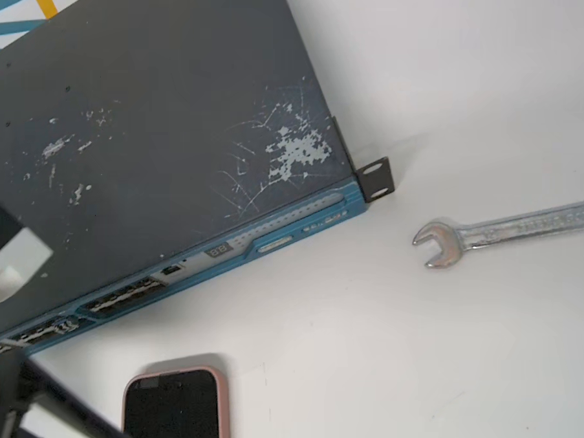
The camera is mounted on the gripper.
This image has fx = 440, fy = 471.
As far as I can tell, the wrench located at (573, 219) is 254 mm from the camera.
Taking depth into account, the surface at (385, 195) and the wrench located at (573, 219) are 103 mm apart.
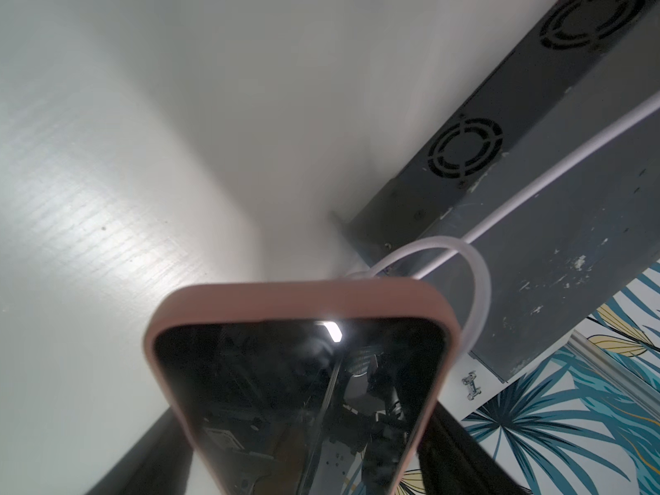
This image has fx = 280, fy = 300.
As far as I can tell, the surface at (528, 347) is 398 mm from the camera.
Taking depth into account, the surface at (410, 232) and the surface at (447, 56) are 88 mm apart.
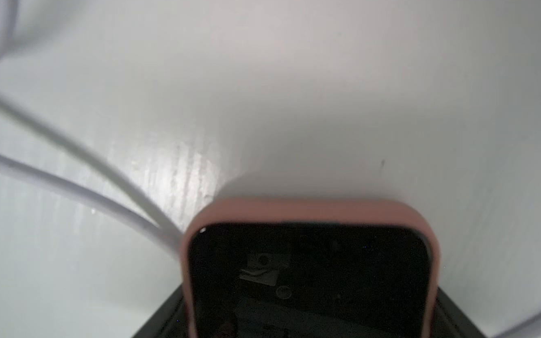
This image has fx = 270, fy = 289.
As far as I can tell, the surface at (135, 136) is 89 mm from the camera.
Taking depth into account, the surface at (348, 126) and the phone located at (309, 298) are 49 mm apart.
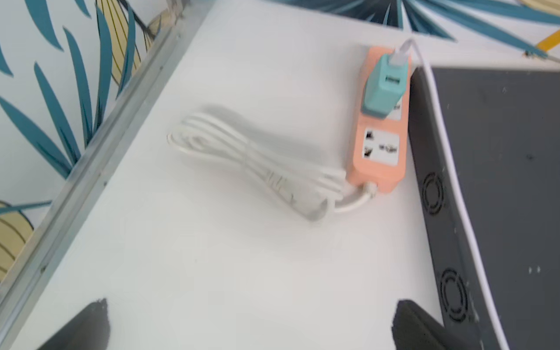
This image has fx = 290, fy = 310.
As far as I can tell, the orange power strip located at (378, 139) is 297 mm from the camera.
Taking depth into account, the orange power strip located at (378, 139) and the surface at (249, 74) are 175 mm apart.
